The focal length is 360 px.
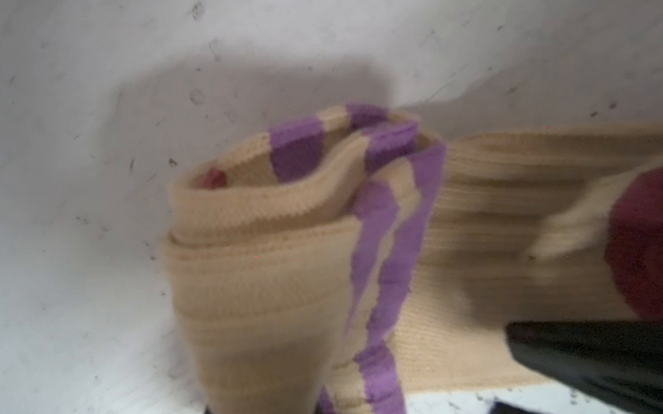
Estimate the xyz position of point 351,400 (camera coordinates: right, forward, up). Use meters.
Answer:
(0.004, 0.104, -0.047)

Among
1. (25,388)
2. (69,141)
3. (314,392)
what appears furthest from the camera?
(25,388)

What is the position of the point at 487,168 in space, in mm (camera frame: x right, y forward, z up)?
(36, 96, 9)

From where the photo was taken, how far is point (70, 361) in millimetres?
119

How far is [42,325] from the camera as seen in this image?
11.3cm

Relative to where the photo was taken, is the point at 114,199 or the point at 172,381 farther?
the point at 172,381

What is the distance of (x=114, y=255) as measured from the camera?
0.350 feet

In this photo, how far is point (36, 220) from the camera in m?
0.101

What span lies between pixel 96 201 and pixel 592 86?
13.7cm

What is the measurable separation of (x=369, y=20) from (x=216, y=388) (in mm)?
83

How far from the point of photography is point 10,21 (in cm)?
8.1

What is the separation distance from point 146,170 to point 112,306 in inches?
1.87

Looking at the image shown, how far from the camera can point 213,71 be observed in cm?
9.0

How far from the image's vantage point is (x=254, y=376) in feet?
0.209

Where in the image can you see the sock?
[250,282]

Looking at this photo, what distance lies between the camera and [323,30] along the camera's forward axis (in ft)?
0.295

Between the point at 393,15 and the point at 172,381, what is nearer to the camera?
the point at 393,15
